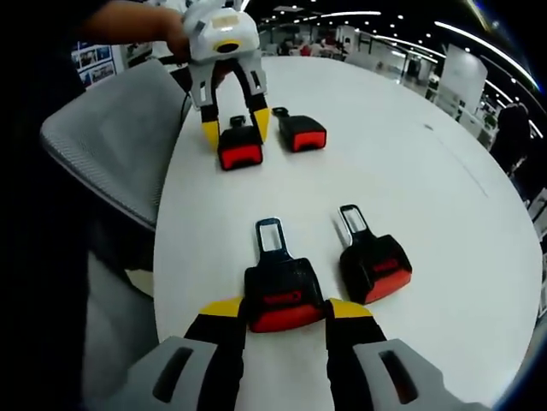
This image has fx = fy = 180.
**Depth estimate for point (373, 183), please.**
around 20.3 cm

**Which of these is closer to the viewer: point (327, 251) or point (344, 139)?**
point (327, 251)

**What's the camera's distance to point (291, 99)?**
around 36.5 cm

